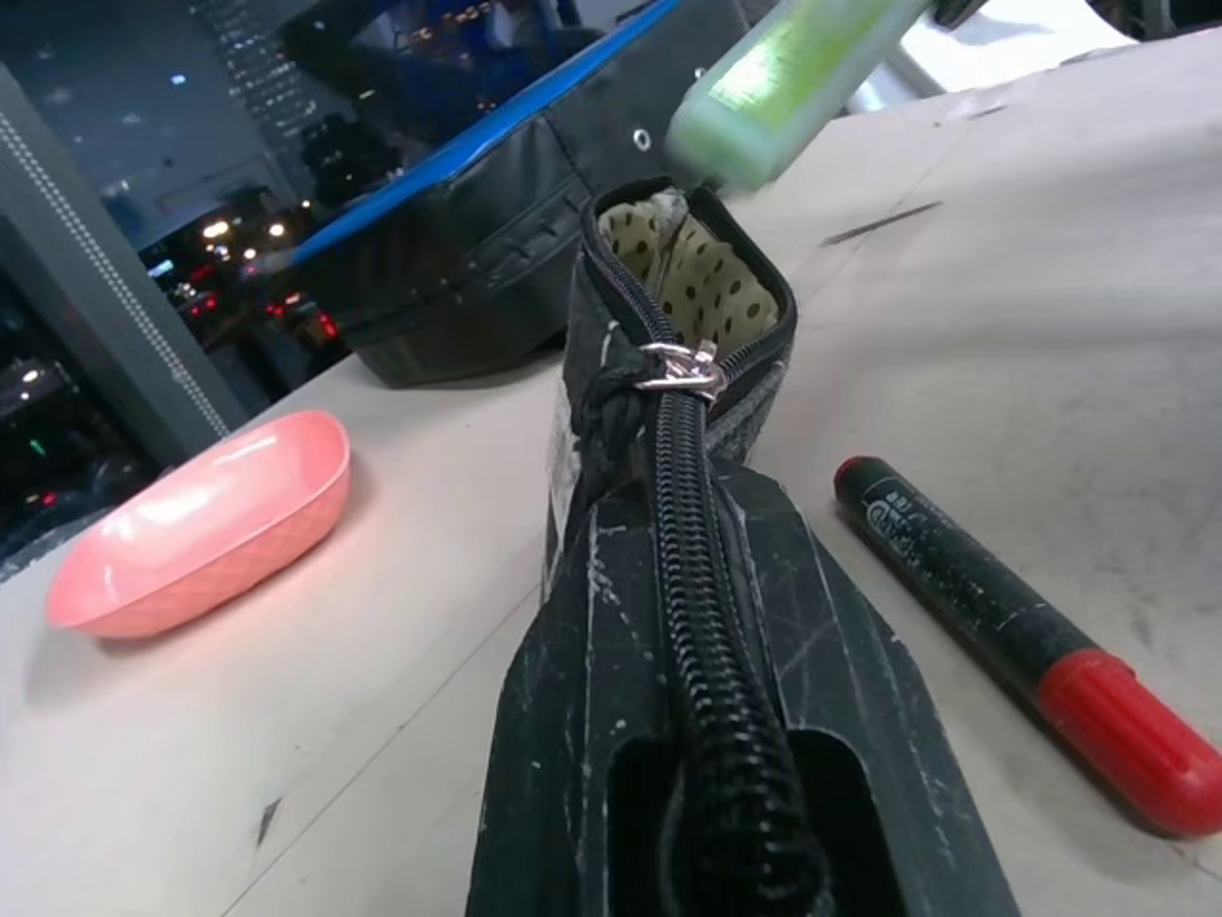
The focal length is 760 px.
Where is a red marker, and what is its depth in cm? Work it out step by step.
Pixel: (1012, 619)
Opposite edges: (1000, 680), (1062, 615)
Size in pixels = sqrt((1062 - 1000)**2 + (680 - 615)**2) = 90 px
Physical size ~ 1.9 cm
Depth = focal length * physical size / size in pixels = 760 * 1.9 / 90 = 16.0 cm
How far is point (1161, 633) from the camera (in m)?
0.161
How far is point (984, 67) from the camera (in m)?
0.743
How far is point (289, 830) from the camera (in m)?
0.212
